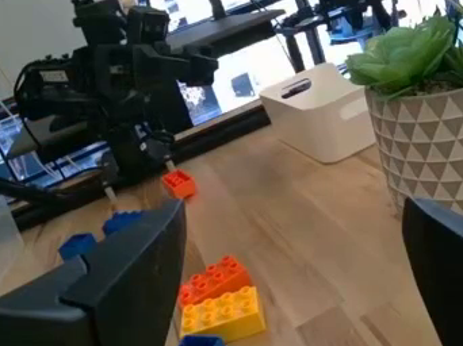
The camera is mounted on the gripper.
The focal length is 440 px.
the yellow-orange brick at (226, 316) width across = 3 centimeters
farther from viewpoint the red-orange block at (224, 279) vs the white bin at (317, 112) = the white bin
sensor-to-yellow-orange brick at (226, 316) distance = 34 centimeters
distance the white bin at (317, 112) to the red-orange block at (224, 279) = 24 centimeters
